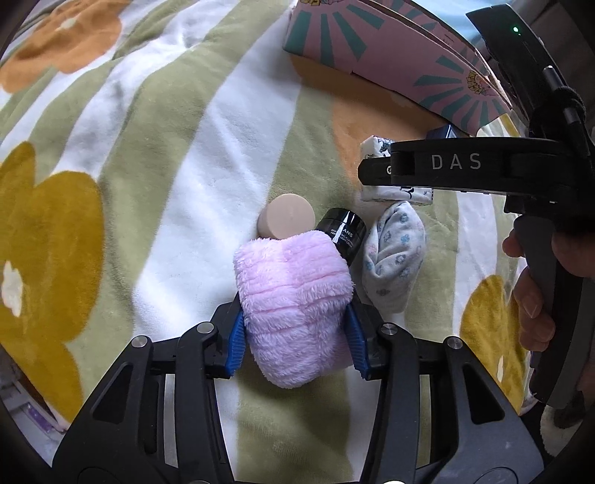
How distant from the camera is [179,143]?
0.142 m

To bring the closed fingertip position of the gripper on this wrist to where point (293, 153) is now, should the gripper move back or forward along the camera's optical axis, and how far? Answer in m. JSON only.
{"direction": "forward", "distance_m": 0.036}

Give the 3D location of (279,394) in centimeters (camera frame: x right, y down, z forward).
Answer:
(-1.2, 9.9, 12.6)

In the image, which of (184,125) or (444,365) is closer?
(444,365)

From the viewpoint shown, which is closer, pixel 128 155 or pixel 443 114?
pixel 128 155

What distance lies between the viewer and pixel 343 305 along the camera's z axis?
0.102m

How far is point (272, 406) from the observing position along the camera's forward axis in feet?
0.401

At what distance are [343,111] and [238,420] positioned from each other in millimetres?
268

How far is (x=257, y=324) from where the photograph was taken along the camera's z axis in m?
0.094

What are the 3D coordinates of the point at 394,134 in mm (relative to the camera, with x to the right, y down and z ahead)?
(98, -110, 201)

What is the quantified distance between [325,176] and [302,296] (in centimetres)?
10.3

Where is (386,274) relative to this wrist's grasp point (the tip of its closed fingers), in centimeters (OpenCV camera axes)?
(5.4, -1.5, 0.0)

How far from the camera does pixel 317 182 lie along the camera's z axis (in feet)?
0.546

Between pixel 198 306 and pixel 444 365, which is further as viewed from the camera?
pixel 198 306

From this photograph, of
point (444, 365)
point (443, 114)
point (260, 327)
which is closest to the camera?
point (444, 365)

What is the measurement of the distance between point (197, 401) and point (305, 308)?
62 millimetres

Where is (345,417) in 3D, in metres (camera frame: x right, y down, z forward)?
(0.035, 0.130, 0.130)

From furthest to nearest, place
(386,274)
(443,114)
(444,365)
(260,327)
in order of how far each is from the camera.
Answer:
(443,114)
(386,274)
(260,327)
(444,365)

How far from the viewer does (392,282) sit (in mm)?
132

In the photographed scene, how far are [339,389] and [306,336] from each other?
0.075 metres

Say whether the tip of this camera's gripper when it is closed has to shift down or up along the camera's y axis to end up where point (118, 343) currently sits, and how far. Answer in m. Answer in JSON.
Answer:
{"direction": "down", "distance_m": 0.027}

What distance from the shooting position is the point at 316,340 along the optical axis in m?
0.100

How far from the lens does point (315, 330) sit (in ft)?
0.326

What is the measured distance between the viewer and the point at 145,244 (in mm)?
123

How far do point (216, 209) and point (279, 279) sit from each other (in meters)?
0.069

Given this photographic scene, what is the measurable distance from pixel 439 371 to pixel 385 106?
251 mm

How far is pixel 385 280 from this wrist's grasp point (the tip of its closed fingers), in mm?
55
